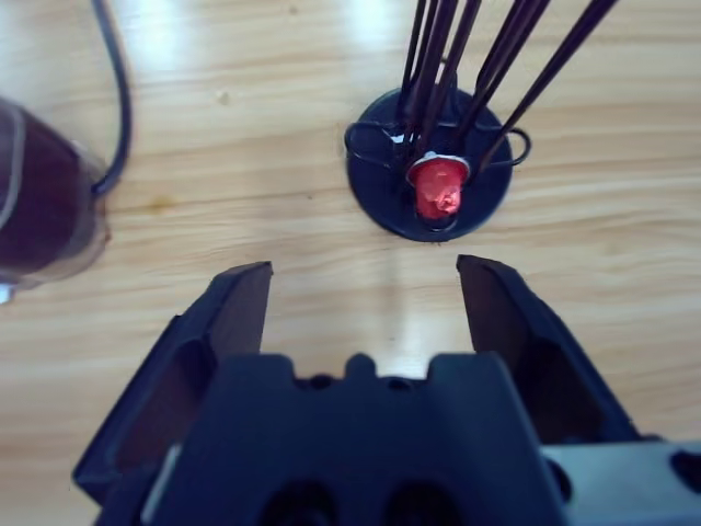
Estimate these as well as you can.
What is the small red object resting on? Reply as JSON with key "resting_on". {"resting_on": "round black base of the stand"}
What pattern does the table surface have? The table has a light wood-grain pattern with streaks.
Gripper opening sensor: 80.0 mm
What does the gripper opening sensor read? 80.0 mm
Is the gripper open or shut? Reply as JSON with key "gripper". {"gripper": "open"}
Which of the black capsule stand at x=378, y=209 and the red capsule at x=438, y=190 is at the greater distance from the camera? black capsule stand
